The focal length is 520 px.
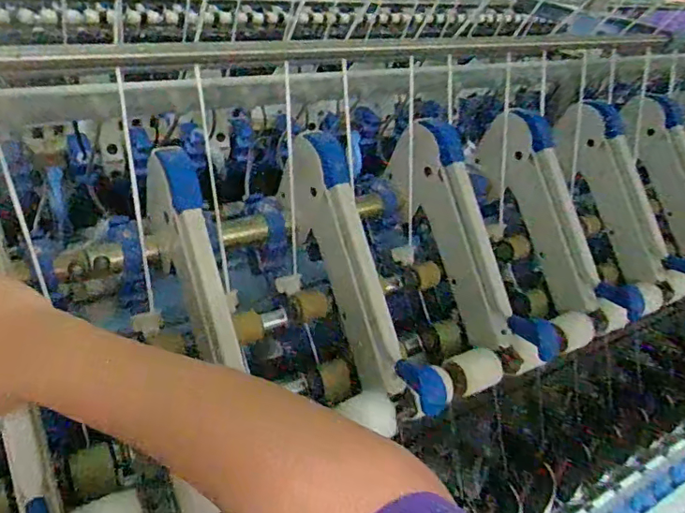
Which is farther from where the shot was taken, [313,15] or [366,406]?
[313,15]

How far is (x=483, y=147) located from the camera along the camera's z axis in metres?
0.694

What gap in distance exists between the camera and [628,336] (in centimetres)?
84.2

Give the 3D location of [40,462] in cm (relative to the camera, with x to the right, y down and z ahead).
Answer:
(-18.8, 12.9, 31.5)

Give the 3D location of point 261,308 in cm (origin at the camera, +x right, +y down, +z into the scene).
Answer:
(-8.0, 5.2, 51.4)

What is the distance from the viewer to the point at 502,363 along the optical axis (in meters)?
0.531

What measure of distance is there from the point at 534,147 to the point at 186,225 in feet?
1.421

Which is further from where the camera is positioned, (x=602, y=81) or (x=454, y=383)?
(x=602, y=81)

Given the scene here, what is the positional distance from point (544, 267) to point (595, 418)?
0.953 feet

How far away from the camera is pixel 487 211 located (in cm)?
68.0

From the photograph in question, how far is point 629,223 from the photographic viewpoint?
2.375 feet

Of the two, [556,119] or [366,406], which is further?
[556,119]

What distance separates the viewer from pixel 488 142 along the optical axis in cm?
68.1

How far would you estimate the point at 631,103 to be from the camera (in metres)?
0.846

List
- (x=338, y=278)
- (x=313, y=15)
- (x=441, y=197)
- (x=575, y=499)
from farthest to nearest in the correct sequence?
(x=575, y=499)
(x=313, y=15)
(x=441, y=197)
(x=338, y=278)

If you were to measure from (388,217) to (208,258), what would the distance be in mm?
274

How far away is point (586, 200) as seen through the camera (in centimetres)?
75.6

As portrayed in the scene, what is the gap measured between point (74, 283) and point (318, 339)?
219 millimetres

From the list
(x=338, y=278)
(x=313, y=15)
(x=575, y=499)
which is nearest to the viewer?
(x=338, y=278)

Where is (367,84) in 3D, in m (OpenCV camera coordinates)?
(0.028, -0.192, 0.588)

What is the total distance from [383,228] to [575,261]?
22.3cm

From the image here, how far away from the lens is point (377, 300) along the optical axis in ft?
1.506

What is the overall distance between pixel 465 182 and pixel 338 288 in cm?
17.1
